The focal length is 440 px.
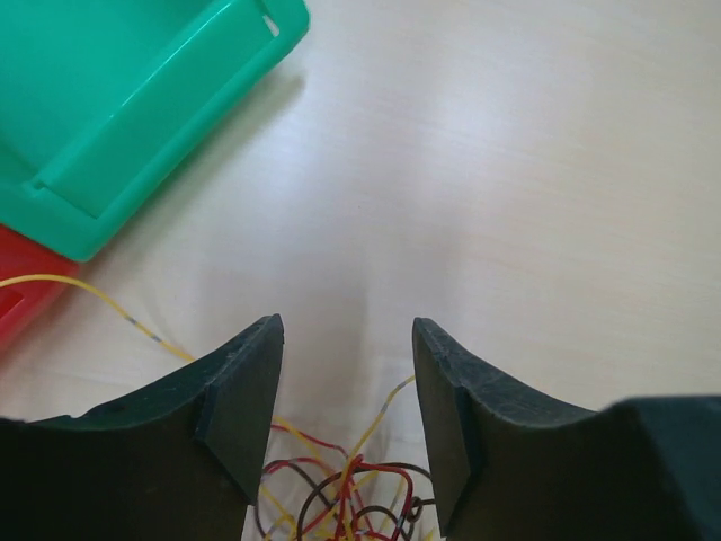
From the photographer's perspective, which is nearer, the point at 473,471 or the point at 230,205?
the point at 473,471

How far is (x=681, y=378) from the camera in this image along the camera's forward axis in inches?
8.54

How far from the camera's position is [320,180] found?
0.190 meters

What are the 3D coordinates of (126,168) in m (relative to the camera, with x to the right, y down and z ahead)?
(-0.077, -0.035, 0.143)

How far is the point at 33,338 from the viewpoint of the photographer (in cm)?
16.9

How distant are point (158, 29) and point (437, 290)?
159mm

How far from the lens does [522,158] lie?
20.6 cm

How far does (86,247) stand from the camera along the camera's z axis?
0.144m

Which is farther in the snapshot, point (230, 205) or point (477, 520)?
point (230, 205)

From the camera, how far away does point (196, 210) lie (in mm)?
181

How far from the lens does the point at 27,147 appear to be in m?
0.168

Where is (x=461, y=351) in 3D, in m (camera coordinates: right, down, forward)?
(0.024, 0.018, 0.109)

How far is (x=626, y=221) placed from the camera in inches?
8.44

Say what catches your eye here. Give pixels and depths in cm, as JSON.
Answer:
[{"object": "green bin", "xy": [135, 102], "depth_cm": 13.6}]

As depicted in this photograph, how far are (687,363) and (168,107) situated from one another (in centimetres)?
25.7

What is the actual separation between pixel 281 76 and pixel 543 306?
0.157m

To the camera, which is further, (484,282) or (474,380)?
(484,282)

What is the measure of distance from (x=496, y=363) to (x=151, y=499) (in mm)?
167
